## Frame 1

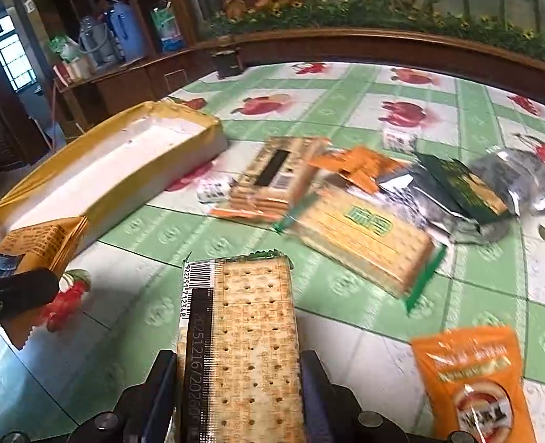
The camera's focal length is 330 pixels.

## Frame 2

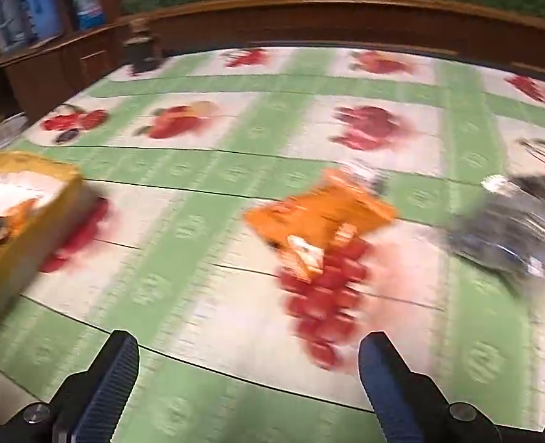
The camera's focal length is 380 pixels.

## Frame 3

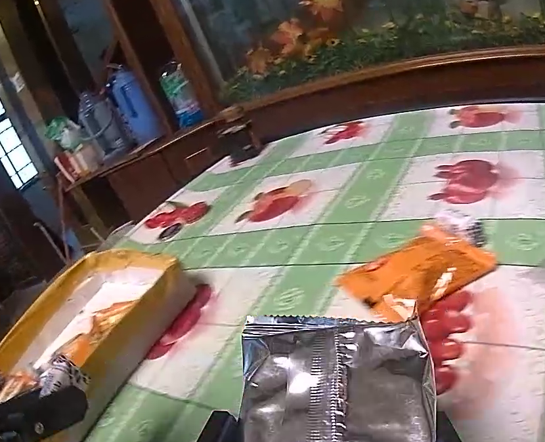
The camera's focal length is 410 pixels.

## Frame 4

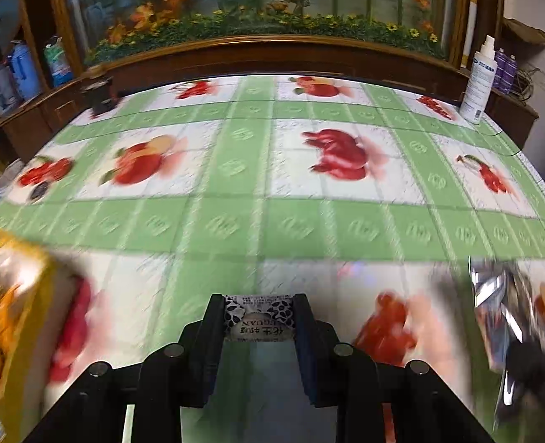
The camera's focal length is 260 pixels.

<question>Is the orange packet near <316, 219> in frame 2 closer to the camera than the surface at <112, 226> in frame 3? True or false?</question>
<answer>True</answer>
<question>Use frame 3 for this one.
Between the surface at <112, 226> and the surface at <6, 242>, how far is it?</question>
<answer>2.160 meters</answer>
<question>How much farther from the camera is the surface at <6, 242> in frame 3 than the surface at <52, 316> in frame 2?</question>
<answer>3.228 meters</answer>
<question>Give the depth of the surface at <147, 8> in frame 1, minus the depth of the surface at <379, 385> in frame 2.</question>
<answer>1.215 meters</answer>
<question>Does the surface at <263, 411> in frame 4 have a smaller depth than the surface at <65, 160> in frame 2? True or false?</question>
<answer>True</answer>
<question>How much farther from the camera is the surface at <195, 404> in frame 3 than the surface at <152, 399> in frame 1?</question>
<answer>0.152 meters</answer>
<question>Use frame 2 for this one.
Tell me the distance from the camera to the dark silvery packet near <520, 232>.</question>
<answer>0.178 meters</answer>
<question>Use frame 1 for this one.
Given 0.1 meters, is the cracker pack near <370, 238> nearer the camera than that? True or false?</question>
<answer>False</answer>
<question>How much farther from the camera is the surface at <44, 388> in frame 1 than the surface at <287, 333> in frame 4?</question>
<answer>0.061 meters</answer>
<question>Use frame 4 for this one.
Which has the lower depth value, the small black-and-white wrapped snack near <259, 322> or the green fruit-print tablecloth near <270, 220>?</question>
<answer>The small black-and-white wrapped snack</answer>
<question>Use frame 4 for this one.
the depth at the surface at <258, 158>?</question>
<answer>0.234 meters</answer>
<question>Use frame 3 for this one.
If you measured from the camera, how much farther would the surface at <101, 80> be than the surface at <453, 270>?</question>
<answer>1.747 meters</answer>
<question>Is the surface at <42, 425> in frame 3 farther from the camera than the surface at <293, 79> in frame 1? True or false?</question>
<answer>False</answer>
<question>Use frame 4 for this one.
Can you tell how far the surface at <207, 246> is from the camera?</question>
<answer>0.169 meters</answer>
